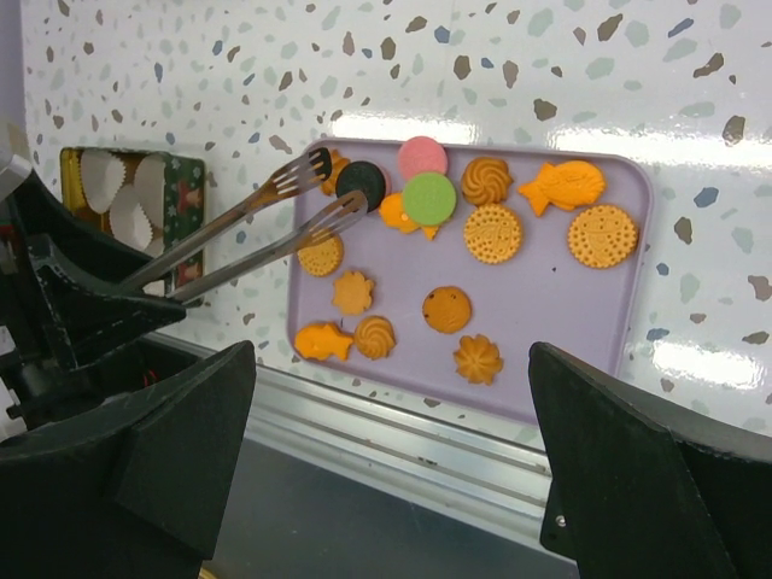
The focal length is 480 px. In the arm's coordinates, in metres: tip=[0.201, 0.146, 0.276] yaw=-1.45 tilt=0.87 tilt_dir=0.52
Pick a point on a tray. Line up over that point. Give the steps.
Tray: at (539, 296)
Spot straight below the gripper: (531, 290)
Offset right in the image ≈ 0.007 m
Offset up in the image ≈ -0.004 m
Image right, in the arm's axes = (cos(yaw), sin(yaw)) = (cos(-1.45), sin(-1.45)) = (0.121, -0.993)
Image up, in the arm's axes = (-sin(yaw), cos(yaw)) = (0.993, 0.121)
Move = offset right × image right + offset up × image up = 0.007 × (0.121, -0.993) + (-0.004) × (0.993, 0.121) = (-0.003, -0.007) m
New position = tip + move = (0.201, 0.146) + (-0.003, -0.007) = (0.198, 0.139) m
Distance to move = √((-0.003)² + (-0.007)²) = 0.008 m
Lined up before moving (within 0.02 m)? 0.008 < 0.02, so yes
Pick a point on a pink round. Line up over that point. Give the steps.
Pink round: at (419, 156)
Spot straight below the gripper: (531, 290)
Offset right in the image ≈ -0.090 m
Offset up in the image ≈ 0.111 m
Image right, in the arm's axes = (cos(yaw), sin(yaw)) = (cos(-1.45), sin(-1.45)) = (0.121, -0.993)
Image up, in the arm's axes = (-sin(yaw), cos(yaw)) = (0.993, 0.121)
Move = offset right × image right + offset up × image up = -0.090 × (0.121, -0.993) + 0.111 × (0.993, 0.121) = (0.099, 0.103) m
New position = tip + move = (0.201, 0.146) + (0.099, 0.103) = (0.300, 0.249) m
Distance to move = √(0.099² + 0.103²) = 0.143 m
Lined up before moving (within 0.02 m)? 0.143 ≥ 0.02, so no
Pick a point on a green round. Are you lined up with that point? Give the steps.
Green round: at (430, 198)
Spot straight below the gripper: (531, 290)
Offset right in the image ≈ -0.079 m
Offset up in the image ≈ 0.075 m
Image right, in the arm's axes = (cos(yaw), sin(yaw)) = (cos(-1.45), sin(-1.45)) = (0.121, -0.993)
Image up, in the arm's axes = (-sin(yaw), cos(yaw)) = (0.993, 0.121)
Move = offset right × image right + offset up × image up = -0.079 × (0.121, -0.993) + 0.075 × (0.993, 0.121) = (0.065, 0.088) m
New position = tip + move = (0.201, 0.146) + (0.065, 0.088) = (0.266, 0.234) m
Distance to move = √(0.065² + 0.088²) = 0.109 m
Lined up (within 0.02 m)? 0.109 ≥ 0.02, so no
